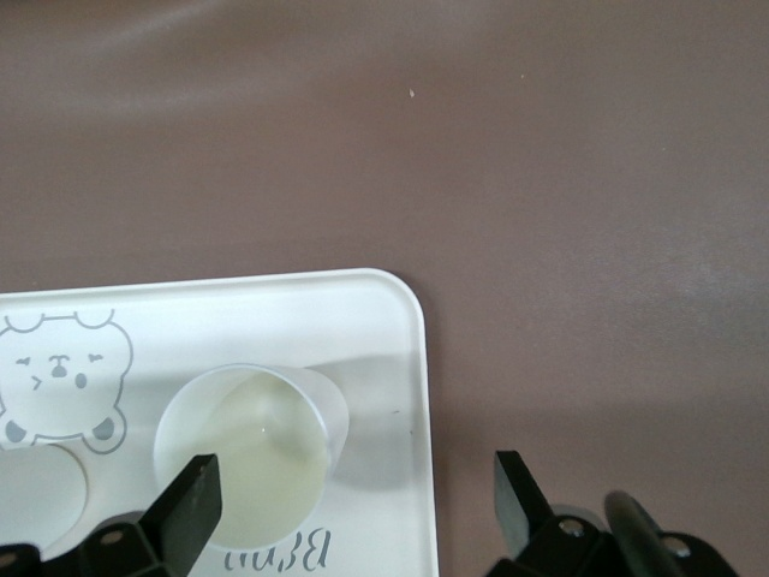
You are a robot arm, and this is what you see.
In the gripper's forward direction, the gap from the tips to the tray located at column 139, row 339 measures 12.2 centimeters.
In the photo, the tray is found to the left of the gripper.
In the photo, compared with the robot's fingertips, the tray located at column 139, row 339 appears higher.
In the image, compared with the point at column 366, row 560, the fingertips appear higher.
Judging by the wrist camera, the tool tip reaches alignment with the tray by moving up.
